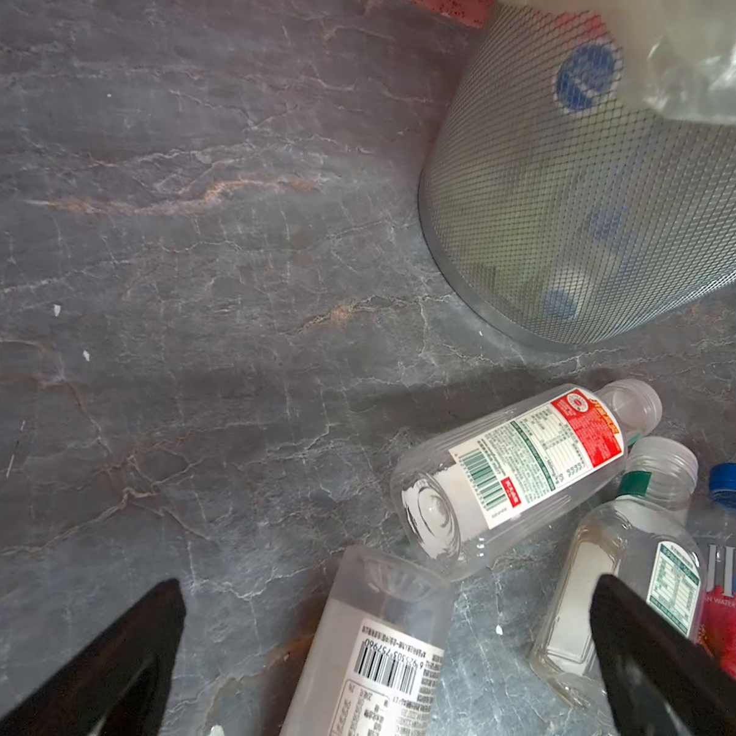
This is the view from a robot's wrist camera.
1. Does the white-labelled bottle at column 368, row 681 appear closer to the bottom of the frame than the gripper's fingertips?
Yes.
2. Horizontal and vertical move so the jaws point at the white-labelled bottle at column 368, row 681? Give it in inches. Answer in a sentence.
To line the gripper up with the white-labelled bottle at column 368, row 681, it should move 0.2 in left and 3.5 in down.
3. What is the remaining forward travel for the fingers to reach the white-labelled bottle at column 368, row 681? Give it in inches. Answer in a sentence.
For the fingertips to be even with the white-labelled bottle at column 368, row 681, the arm must advance 1.3 in.
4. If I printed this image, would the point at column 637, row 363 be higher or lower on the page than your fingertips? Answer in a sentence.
The point at column 637, row 363 is higher in the image.
